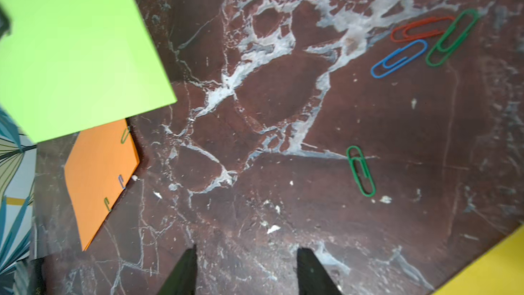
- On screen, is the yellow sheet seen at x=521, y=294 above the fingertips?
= no
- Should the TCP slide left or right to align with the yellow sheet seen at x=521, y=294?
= right
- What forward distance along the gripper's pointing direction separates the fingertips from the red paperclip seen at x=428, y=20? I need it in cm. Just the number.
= 7.2
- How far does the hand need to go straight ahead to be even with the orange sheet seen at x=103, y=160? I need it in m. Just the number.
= 0.216
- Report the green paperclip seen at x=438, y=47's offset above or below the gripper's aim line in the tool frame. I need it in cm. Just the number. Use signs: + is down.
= -6.6
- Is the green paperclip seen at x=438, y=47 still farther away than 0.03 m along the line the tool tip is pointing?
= yes
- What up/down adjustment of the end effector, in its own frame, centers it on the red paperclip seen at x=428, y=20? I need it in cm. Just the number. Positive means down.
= -7.7
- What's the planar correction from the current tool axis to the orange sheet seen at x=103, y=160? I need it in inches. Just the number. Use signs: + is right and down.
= [-7.9, 4.1]
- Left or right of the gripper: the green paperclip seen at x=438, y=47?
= right
